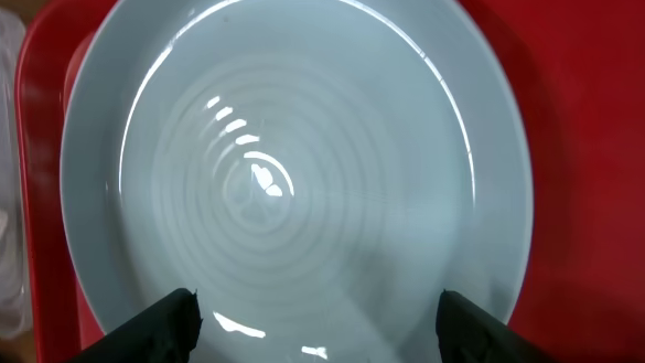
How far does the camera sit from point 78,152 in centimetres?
15.9

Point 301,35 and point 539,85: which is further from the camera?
point 301,35

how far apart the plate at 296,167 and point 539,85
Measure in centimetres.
8.6

